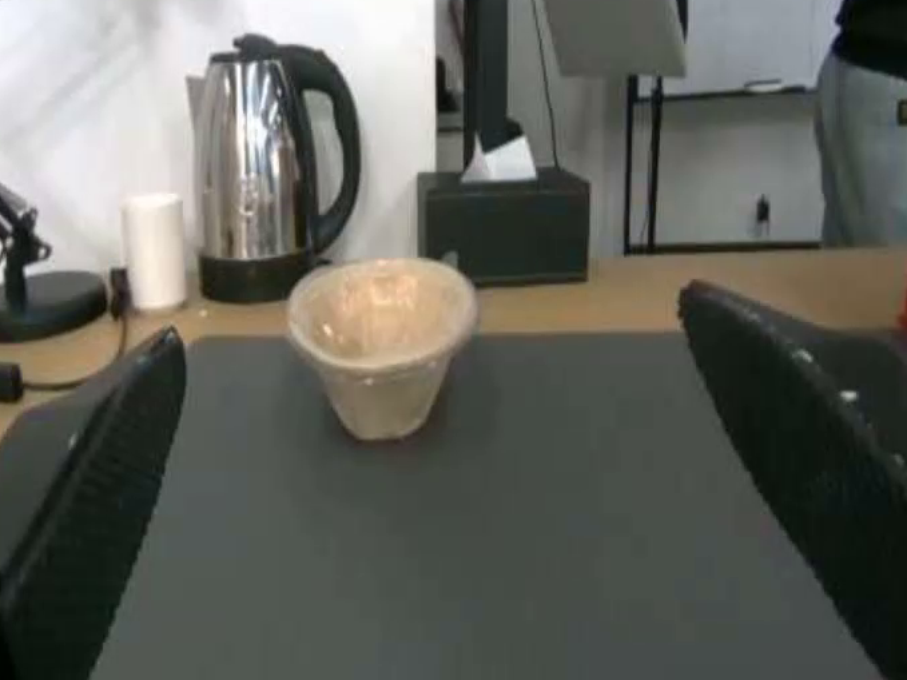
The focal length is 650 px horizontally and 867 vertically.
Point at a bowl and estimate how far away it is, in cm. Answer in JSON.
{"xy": [382, 326], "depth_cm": 57.9}
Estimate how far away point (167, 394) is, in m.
0.116
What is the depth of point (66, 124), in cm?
89.9
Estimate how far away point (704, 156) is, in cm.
287.2
